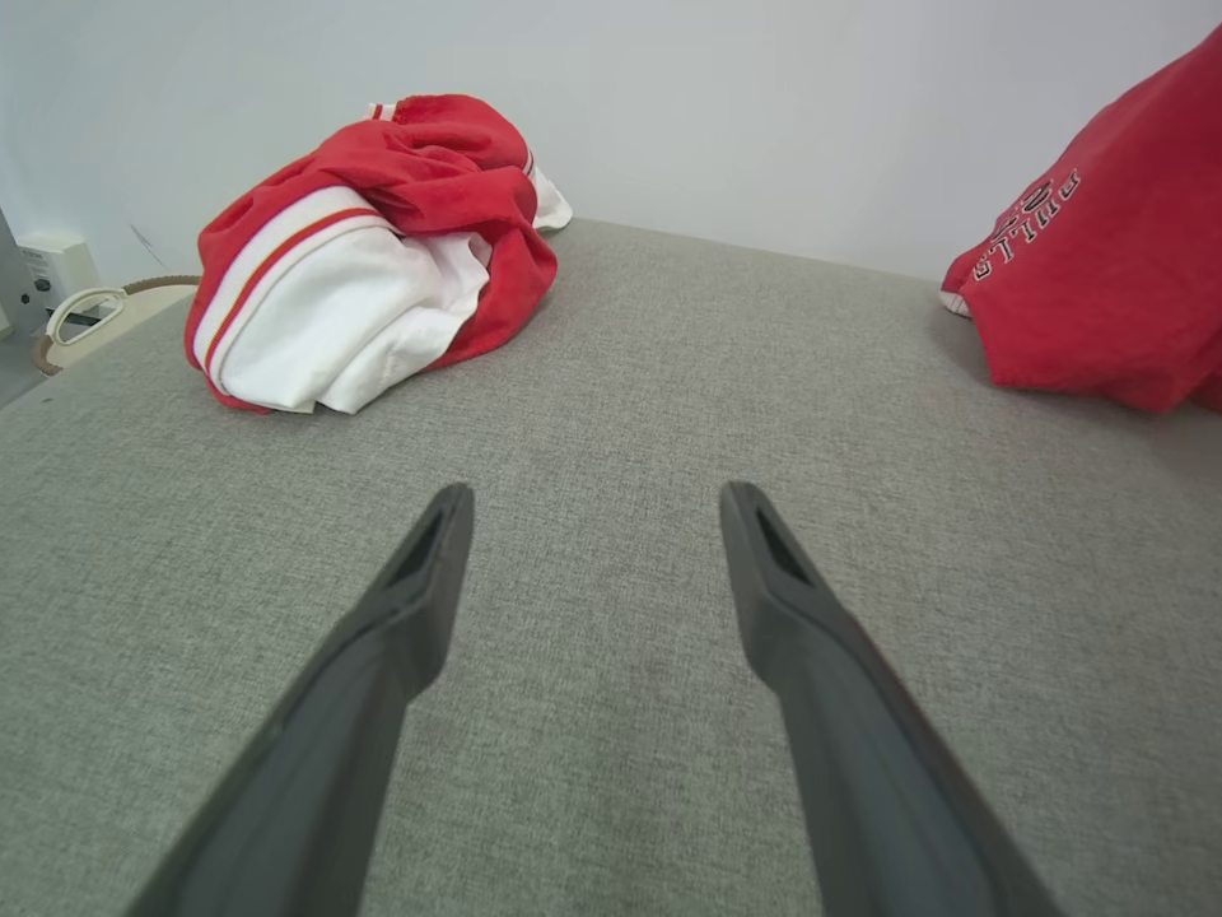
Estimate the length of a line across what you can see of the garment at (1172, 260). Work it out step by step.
Real size ≈ 12.7 cm
Opposite edges: (1172, 63), (1172, 406)
Size in pixels = 406 - 63 = 343 px
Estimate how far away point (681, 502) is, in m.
0.208
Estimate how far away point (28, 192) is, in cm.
69.1
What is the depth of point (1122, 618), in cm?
18.4
